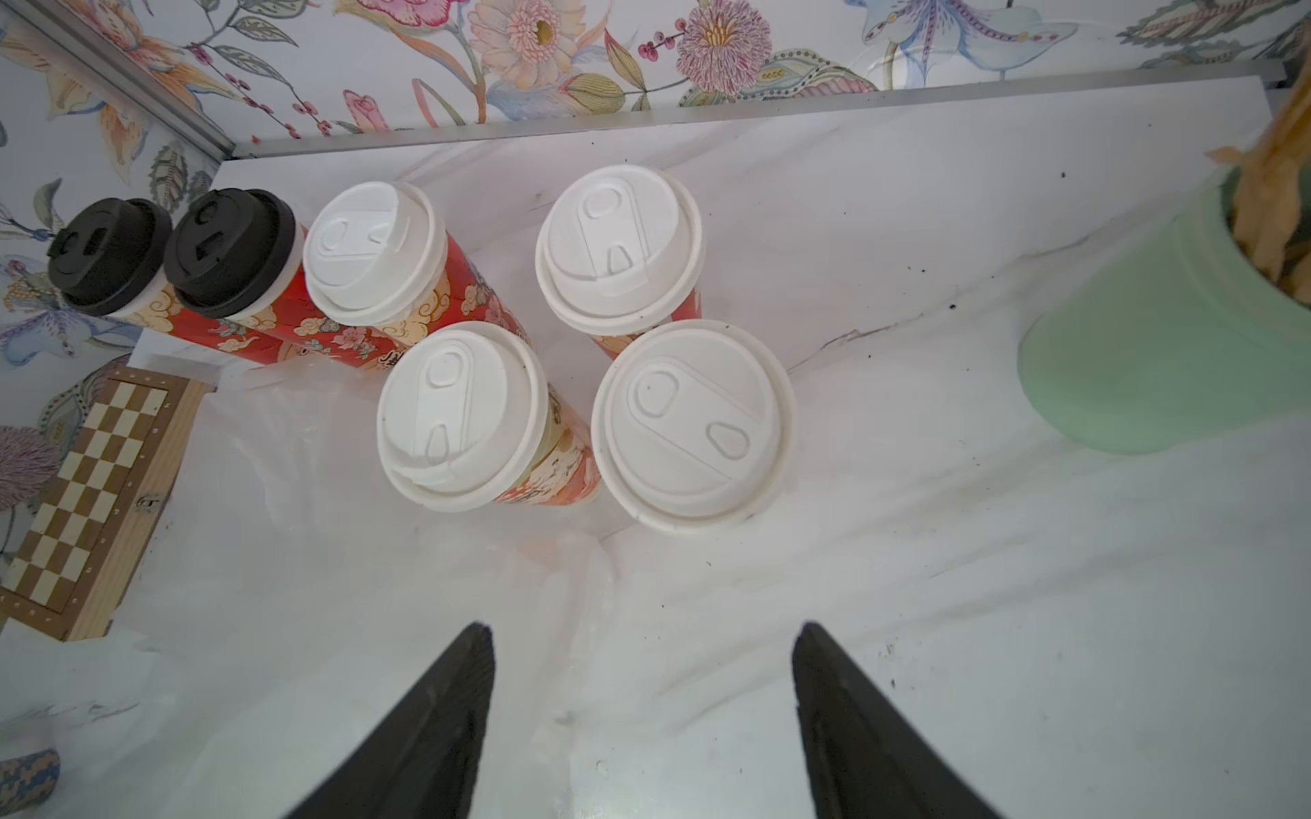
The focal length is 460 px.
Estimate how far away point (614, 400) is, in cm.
20.2
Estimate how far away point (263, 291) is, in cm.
29.7
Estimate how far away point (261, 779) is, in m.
0.362
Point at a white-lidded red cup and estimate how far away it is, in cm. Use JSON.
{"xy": [621, 240], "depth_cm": 22.0}
